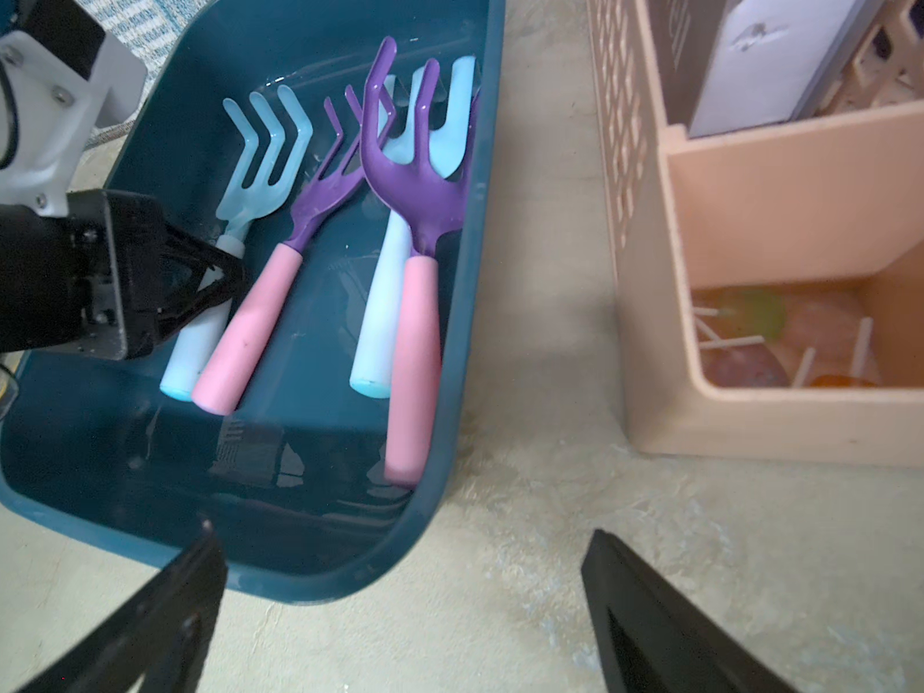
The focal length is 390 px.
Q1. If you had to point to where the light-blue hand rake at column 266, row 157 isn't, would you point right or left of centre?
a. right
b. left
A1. a

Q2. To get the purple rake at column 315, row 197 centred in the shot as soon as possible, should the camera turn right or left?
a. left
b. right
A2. a

